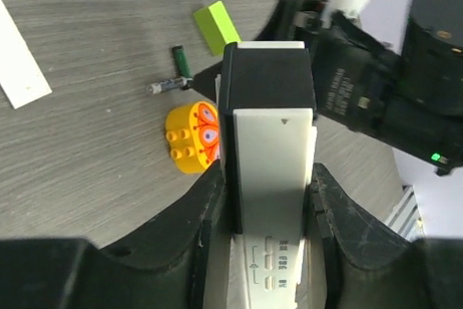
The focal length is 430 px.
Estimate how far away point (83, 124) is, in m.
0.328
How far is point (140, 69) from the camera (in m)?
0.382
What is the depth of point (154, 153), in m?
0.378
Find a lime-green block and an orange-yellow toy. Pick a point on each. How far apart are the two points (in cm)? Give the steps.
Lime-green block: at (212, 18), depth ~ 43.7 cm
Orange-yellow toy: at (192, 130), depth ~ 37.7 cm
Difference across the image ~ 11.1 cm
Depth difference = 43.7 - 37.7 = 6.0 cm
Straight-line distance = sqrt(difference across the image**2 + depth difference**2) = sqrt(11.1**2 + 6.0**2) = 12.6 cm
